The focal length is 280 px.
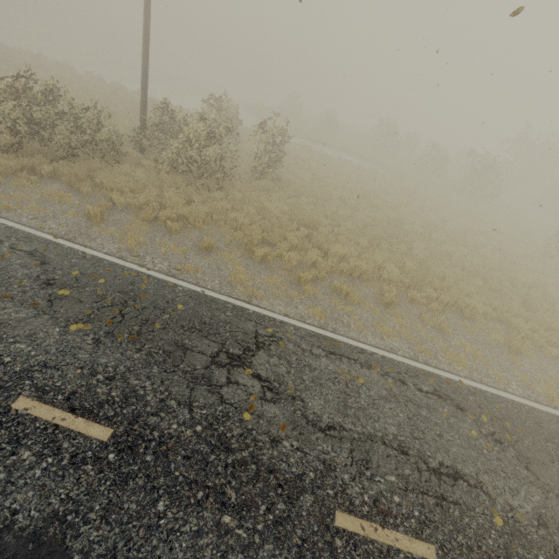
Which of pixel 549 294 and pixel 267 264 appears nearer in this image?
pixel 267 264

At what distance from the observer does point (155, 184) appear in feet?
36.4

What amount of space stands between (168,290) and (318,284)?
4.42m

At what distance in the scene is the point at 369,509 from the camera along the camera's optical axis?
4.20 metres

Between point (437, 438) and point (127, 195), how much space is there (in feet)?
37.4

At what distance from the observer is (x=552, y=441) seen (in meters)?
6.09

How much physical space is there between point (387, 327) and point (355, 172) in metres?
14.9

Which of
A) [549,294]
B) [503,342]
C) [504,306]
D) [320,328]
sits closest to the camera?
[320,328]

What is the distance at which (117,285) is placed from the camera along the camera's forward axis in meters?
6.46

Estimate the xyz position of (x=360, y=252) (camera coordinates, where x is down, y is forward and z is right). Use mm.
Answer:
(-1066, 11180, 3232)

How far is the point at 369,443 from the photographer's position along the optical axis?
4.99 m

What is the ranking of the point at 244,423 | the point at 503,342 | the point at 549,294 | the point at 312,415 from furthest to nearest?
1. the point at 549,294
2. the point at 503,342
3. the point at 312,415
4. the point at 244,423

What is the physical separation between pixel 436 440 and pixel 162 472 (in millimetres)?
4890

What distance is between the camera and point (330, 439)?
487 cm

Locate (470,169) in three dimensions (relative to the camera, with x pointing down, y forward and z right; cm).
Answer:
(-880, 2225, 1519)

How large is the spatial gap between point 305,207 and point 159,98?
74.0 feet

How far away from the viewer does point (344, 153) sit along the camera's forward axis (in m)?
26.4

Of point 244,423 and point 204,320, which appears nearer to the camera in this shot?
point 244,423

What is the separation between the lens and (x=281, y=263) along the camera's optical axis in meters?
9.20

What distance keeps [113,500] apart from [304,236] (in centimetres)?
934

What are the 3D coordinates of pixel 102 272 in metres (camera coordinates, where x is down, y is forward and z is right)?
(-0.18, 6.68, -4.23)

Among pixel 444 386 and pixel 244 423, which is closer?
pixel 244 423
